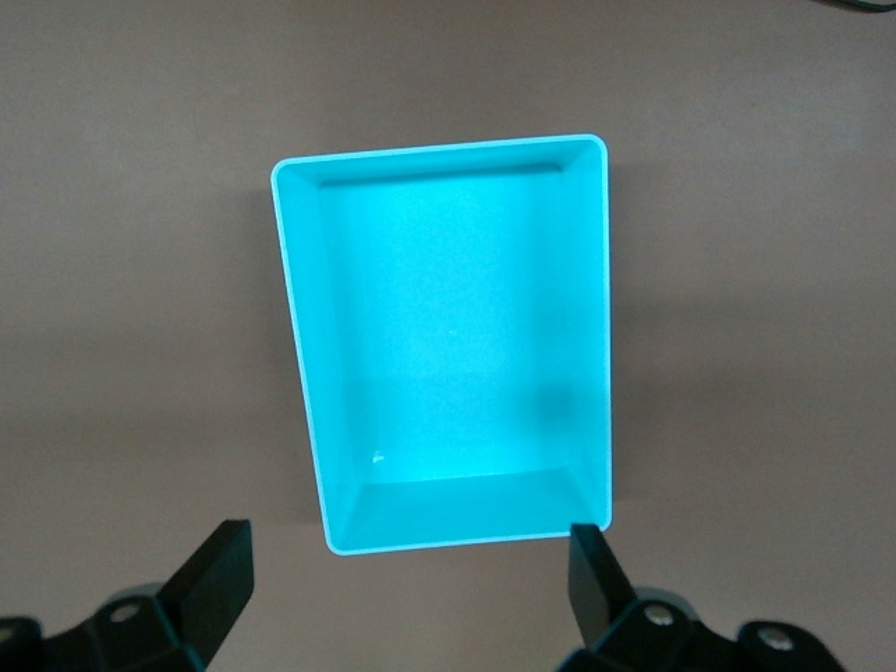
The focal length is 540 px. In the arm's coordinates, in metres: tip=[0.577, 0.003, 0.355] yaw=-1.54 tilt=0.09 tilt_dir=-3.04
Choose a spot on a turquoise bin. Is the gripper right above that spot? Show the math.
Turquoise bin: pixel (445, 266)
Going straight down, the gripper lands at: (432, 338)
Offset right in the picture ≈ 0.012 m
Offset up in the picture ≈ 0.059 m
Picture right, in the arm's axes = (cos(yaw), sin(yaw)) = (cos(-1.54), sin(-1.54)) = (0.031, -1.000)
Picture up, in the arm's axes = (-sin(yaw), cos(yaw)) = (1.000, 0.031)
Move = offset right * picture right + offset up * picture up = 0.012 * (0.031, -1.000) + 0.059 * (1.000, 0.031) = (0.059, -0.010) m
Target = tip + move = (0.577, 0.003) + (0.059, -0.010) = (0.636, -0.007) m
Distance to move = sqrt(0.059^2 + (-0.010)^2) = 0.060 m
Lined up (within 0.02 m)? 0.060 >= 0.02, so no
